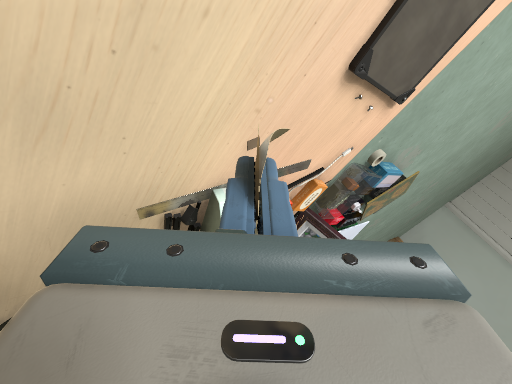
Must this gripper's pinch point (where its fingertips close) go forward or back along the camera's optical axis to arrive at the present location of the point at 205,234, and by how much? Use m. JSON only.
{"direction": "back", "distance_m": 0.087}

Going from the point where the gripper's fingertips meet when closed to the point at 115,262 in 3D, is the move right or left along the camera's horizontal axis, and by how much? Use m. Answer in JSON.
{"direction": "left", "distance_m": 0.037}

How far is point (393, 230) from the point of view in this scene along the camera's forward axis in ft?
6.747

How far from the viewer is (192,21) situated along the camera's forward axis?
0.222 meters

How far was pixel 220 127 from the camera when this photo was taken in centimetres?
32.8

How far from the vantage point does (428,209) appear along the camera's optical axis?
2.141 m

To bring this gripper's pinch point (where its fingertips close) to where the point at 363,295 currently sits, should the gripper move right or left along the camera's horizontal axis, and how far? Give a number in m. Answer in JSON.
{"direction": "right", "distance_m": 0.028}

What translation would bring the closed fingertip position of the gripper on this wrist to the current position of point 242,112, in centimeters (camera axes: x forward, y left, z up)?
(16.4, 1.8, 9.0)

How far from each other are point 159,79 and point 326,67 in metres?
0.222

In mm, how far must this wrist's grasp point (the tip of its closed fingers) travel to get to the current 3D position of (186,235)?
94

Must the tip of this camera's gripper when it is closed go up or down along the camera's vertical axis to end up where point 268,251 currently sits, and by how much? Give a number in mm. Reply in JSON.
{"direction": "down", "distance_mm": 32}

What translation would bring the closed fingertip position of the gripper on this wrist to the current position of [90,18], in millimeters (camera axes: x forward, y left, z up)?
(24, 125, 117)

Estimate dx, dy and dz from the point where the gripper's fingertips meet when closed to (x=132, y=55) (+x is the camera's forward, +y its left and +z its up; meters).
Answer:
(0.055, 0.108, 0.106)

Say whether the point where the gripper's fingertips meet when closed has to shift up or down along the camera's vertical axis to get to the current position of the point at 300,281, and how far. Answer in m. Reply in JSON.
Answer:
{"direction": "down", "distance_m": 0.037}

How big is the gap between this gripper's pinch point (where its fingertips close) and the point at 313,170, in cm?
40.6

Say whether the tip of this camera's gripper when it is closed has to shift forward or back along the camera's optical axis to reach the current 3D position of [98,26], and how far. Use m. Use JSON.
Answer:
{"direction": "forward", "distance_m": 0.030}

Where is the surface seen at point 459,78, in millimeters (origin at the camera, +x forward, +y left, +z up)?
(577, -472, 263)

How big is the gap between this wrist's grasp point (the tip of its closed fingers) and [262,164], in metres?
0.038

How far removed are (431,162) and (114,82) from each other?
3.807ft

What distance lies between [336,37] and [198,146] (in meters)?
0.222
